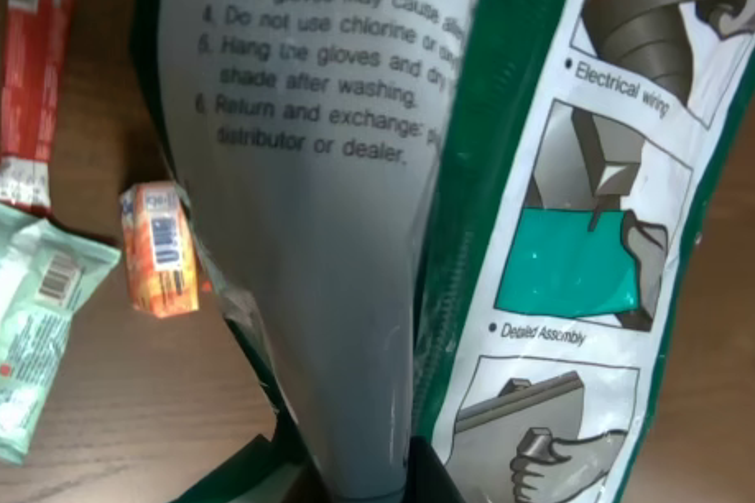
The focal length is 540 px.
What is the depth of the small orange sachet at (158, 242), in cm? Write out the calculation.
Physical span ≈ 7.6 cm
Endpoints: (151, 181), (167, 317)
Apparent span = √((167 - 151)² + (317 - 181)²) = 137 px
Distance from the camera = focal length · physical span / apparent span = 540 · 7.6 / 137 = 30.0 cm
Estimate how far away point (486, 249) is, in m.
0.090
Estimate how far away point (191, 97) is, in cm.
6.4
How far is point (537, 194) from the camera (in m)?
0.092
